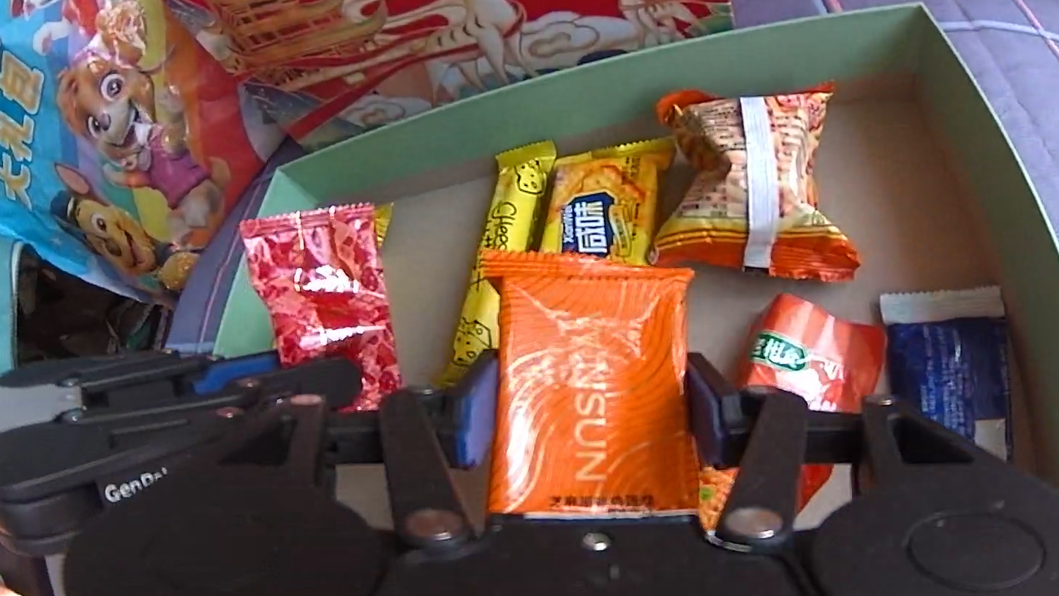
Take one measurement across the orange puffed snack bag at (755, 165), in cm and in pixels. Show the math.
Real span ≈ 7.0 cm
Edges: (755, 97), (755, 269)
Span in pixels = 269 − 97 = 172 px
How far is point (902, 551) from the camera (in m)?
0.04
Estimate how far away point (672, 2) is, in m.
0.26
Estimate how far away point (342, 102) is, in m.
0.33
